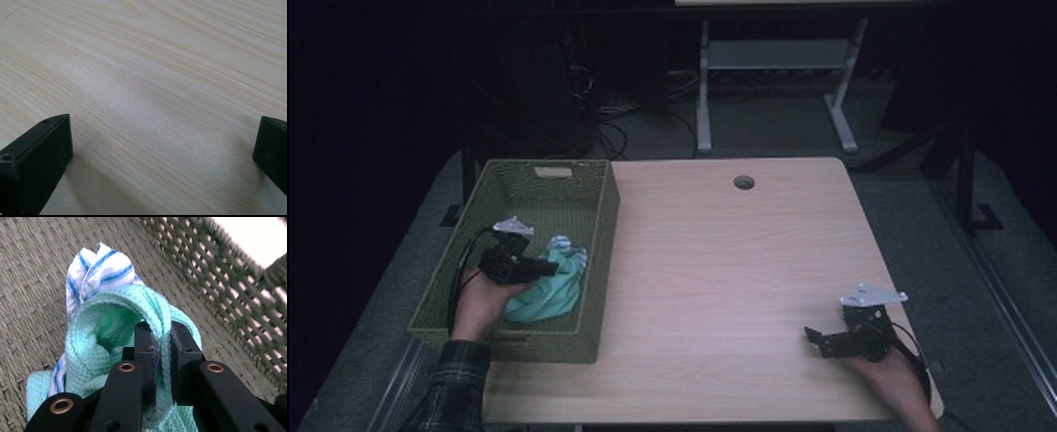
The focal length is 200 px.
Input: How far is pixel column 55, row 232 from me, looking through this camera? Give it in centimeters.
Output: 20
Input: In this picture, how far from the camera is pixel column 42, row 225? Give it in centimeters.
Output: 20
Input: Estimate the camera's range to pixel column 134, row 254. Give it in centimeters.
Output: 20
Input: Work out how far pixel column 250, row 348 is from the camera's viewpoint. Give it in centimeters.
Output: 17
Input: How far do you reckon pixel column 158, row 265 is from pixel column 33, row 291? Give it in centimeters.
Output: 12
